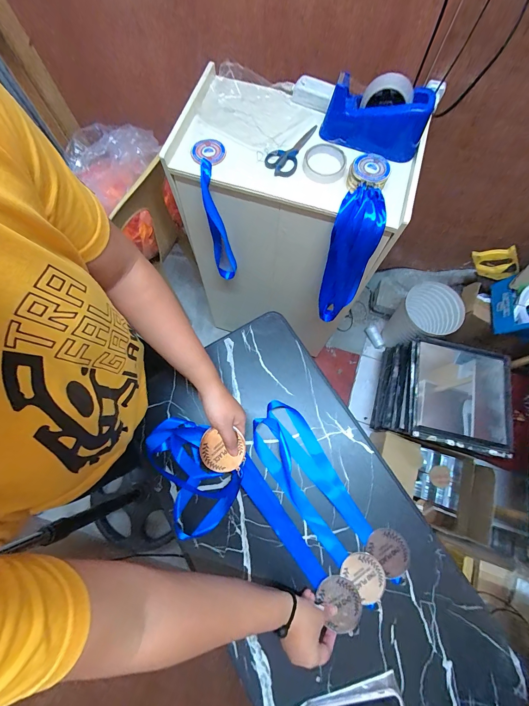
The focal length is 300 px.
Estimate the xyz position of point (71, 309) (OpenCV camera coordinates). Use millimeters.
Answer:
(-181, -41, 278)

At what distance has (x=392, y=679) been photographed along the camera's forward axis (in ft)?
1.553

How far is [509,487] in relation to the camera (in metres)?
1.108

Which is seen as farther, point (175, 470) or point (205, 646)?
point (175, 470)

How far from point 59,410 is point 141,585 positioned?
0.216m

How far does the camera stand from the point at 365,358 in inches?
54.80

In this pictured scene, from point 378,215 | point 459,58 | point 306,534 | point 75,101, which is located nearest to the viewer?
point 306,534

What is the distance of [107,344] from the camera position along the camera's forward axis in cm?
33.7

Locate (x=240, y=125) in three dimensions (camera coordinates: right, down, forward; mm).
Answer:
(-57, -538, 698)

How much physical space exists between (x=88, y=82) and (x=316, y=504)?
1.502m

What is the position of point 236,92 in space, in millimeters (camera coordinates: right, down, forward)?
(-68, -635, 721)

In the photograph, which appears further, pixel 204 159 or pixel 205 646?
pixel 204 159

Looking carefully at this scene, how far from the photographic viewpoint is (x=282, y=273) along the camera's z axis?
95.1 centimetres

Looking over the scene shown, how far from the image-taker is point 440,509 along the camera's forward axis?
1094 millimetres

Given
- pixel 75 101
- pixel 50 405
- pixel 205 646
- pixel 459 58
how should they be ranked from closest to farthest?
pixel 50 405 → pixel 205 646 → pixel 459 58 → pixel 75 101

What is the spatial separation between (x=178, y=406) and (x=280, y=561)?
1.122ft

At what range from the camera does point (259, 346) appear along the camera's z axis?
656 millimetres

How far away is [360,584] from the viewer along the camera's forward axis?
0.510m

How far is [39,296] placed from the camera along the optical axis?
9.80 inches

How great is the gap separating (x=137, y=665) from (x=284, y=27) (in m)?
1.375

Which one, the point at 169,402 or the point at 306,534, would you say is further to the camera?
the point at 169,402

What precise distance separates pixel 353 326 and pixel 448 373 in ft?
1.615

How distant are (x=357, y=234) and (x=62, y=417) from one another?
62.4 cm
